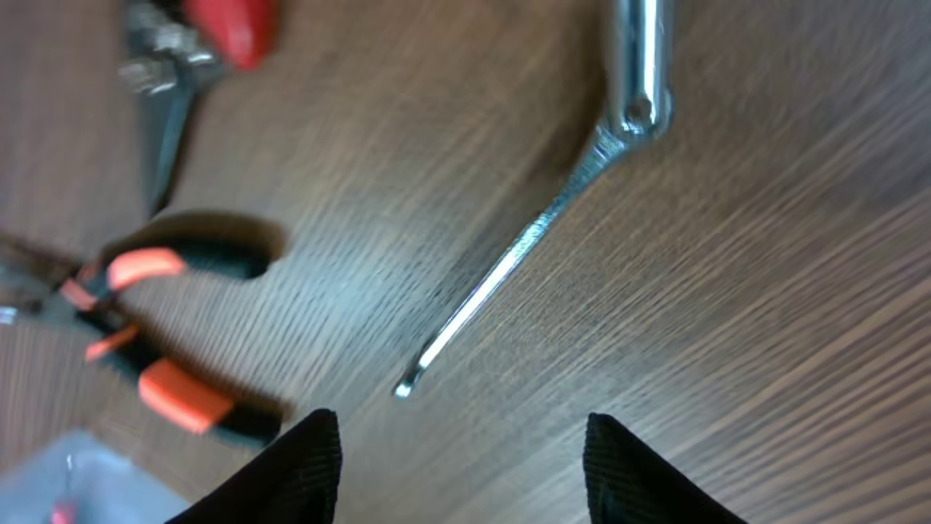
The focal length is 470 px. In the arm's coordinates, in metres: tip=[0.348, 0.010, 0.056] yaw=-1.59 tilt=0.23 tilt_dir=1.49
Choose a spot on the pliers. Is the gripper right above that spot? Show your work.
Pliers: pixel (60, 290)
Where the gripper would land: (509, 282)
Offset right in the image ~ -0.195 m
Offset up in the image ~ -0.024 m
Image right, in the arm's axes = (cos(yaw), sin(yaw)) = (cos(-1.59), sin(-1.59)) = (-0.019, -1.000)
Image up, in the arm's axes = (-sin(yaw), cos(yaw)) = (1.000, -0.019)
Move = offset right * image right + offset up * image up = -0.195 * (-0.019, -1.000) + (-0.024) * (1.000, -0.019) = (-0.020, 0.195) m
Target = tip + move = (0.348, 0.010) + (-0.020, 0.195) = (0.328, 0.205) m
Length of the move = sqrt((-0.020)**2 + 0.195**2) = 0.196 m
Lined up (within 0.02 m)? 0.196 >= 0.02, so no
